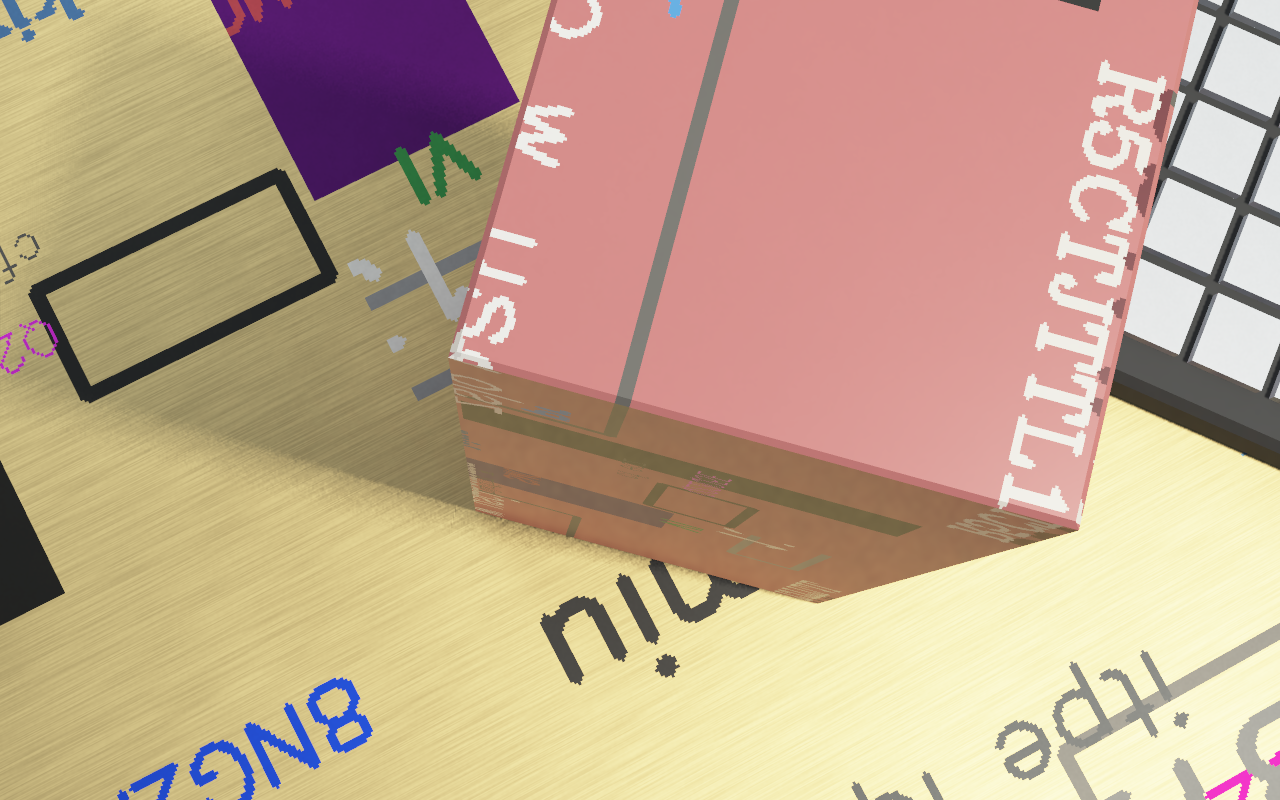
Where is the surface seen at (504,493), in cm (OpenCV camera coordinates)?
(-2.5, 1.7, 34.6)

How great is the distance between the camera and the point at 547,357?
214mm

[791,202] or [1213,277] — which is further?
[1213,277]

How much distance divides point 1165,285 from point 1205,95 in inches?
1.76

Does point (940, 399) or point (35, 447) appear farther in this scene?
point (35, 447)

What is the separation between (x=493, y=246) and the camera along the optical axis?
0.708ft

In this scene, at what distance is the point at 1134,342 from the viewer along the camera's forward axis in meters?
0.399

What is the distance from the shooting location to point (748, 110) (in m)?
0.221

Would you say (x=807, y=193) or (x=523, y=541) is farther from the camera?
(x=523, y=541)

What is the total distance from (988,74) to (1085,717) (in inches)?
8.40

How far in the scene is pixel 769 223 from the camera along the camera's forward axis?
8.61 inches

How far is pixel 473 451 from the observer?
0.969ft

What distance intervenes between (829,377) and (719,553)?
0.137 m

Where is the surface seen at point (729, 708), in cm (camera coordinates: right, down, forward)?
(1.9, 6.5, 39.5)

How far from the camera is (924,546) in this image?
26.5 centimetres

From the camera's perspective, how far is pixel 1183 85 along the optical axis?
409mm

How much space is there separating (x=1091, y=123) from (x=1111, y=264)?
17 mm

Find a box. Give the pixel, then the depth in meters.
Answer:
[814,278], 0.218 meters
